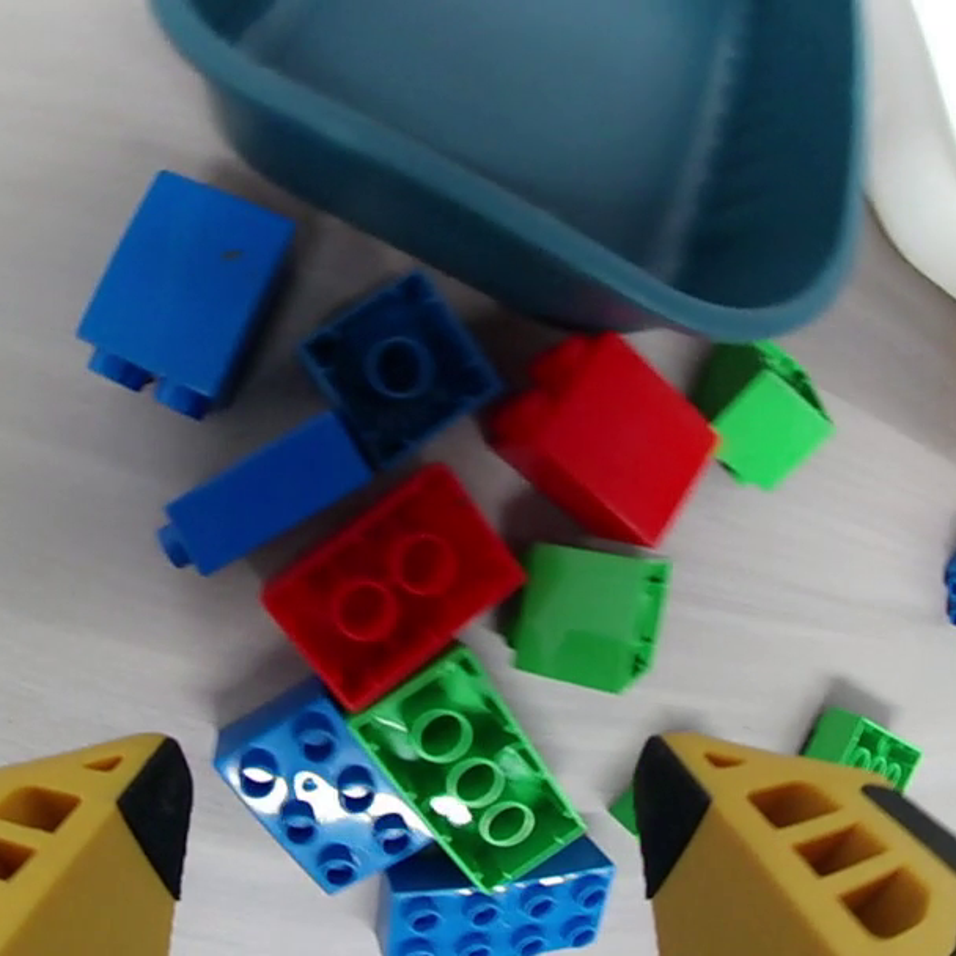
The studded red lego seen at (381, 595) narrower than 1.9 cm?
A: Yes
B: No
B

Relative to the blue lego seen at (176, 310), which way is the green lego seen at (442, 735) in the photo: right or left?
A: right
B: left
A

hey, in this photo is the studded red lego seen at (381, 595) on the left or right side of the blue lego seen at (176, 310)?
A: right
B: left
A

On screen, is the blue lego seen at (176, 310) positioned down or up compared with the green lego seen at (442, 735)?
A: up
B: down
A

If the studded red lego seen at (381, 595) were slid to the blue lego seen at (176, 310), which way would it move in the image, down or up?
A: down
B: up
B

